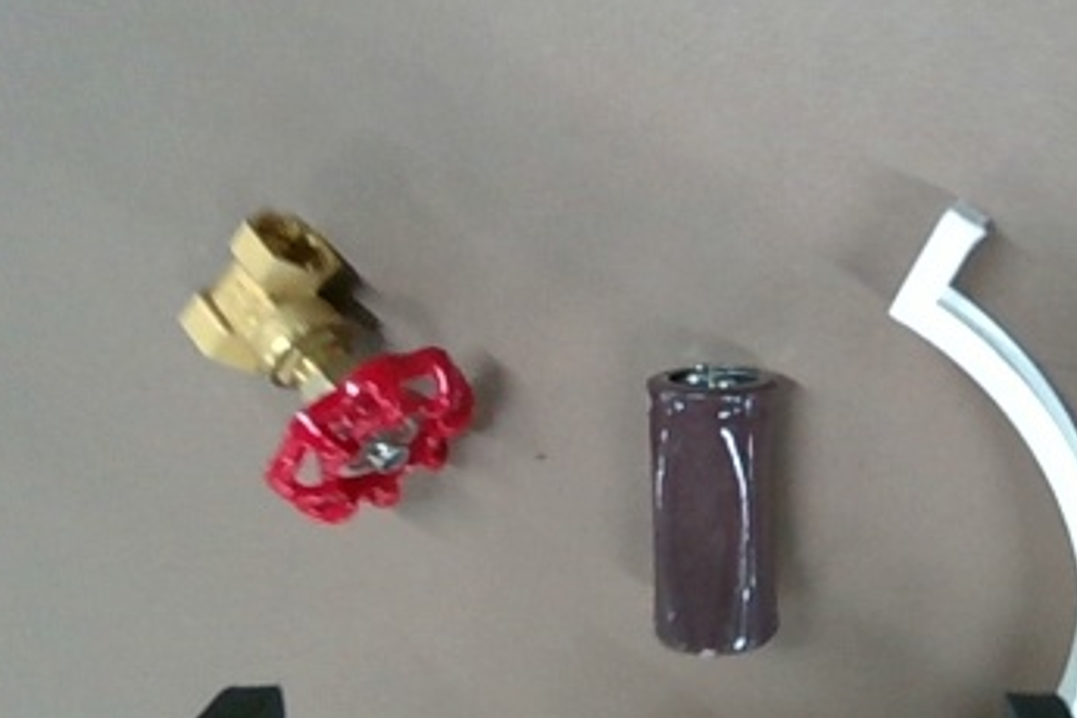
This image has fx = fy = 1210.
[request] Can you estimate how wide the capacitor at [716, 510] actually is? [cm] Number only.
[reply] 2.8
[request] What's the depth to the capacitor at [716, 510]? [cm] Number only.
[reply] 27.4
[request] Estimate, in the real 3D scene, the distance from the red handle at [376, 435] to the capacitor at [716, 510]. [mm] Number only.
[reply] 80
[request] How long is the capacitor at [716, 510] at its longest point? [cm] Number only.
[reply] 6.6
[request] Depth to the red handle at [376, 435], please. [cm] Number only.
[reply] 27.9
